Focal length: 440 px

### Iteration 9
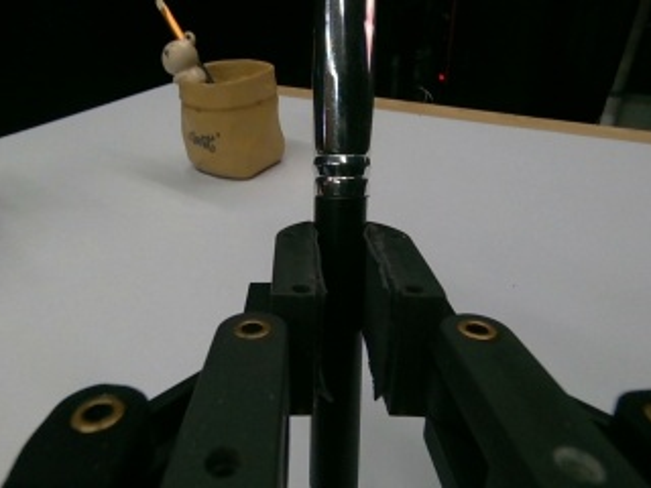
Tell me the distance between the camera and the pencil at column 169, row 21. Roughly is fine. 34 centimeters

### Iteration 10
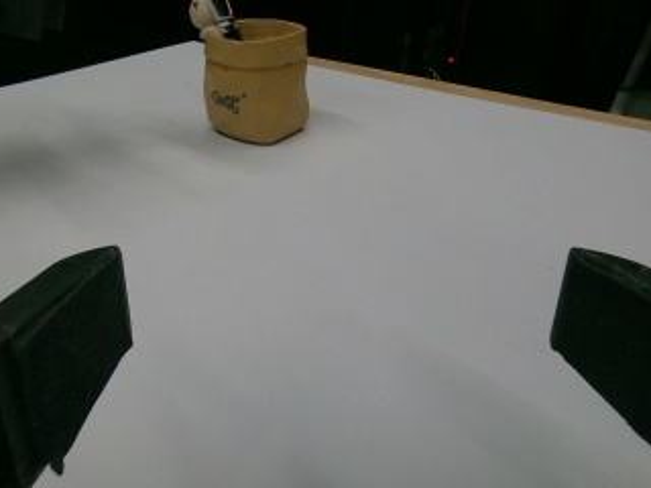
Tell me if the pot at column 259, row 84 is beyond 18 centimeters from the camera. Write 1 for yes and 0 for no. 1
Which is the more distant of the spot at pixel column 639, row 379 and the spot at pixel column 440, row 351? The spot at pixel column 440, row 351
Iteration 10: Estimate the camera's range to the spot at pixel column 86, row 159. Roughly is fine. 32 centimeters
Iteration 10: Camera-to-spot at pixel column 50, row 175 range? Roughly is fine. 30 centimeters
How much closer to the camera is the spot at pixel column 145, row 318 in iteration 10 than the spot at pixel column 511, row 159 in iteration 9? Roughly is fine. 16 centimeters
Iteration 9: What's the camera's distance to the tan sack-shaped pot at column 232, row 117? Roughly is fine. 32 centimeters
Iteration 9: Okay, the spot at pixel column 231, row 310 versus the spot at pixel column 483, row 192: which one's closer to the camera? The spot at pixel column 231, row 310
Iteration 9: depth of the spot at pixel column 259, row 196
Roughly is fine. 33 centimeters
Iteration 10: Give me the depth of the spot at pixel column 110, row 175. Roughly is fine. 30 centimeters
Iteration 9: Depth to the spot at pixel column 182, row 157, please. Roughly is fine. 40 centimeters
